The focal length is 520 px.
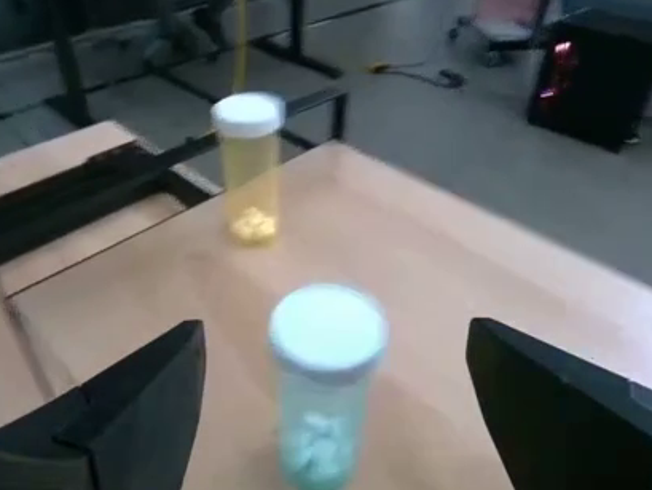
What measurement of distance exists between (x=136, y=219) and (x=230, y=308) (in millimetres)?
325

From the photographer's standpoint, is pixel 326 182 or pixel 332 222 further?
pixel 326 182

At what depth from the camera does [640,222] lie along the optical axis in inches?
78.77

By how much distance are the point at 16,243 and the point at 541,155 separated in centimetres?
232.1

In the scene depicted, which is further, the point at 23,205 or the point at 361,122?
the point at 361,122

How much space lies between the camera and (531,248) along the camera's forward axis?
9.66 inches

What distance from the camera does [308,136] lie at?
2.420 m

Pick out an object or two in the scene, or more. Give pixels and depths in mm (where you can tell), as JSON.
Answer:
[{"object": "pale teal bottle", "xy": [327, 387]}, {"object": "yellow bottle", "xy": [251, 166], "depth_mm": 215}]

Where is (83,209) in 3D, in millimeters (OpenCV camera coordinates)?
(-230, -33, 478)

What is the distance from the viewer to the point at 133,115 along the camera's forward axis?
2548 mm

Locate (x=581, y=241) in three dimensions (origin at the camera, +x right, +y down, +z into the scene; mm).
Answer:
(903, -11, 1884)

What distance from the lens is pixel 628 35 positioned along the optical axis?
2249mm

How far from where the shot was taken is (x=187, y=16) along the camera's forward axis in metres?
3.146

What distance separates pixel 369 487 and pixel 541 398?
0.286 ft

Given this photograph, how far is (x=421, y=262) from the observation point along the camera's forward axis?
0.763 feet

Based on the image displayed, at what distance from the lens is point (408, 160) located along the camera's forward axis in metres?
2.293

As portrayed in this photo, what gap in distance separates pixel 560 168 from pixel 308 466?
2403 mm

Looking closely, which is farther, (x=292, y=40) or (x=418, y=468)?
(x=292, y=40)
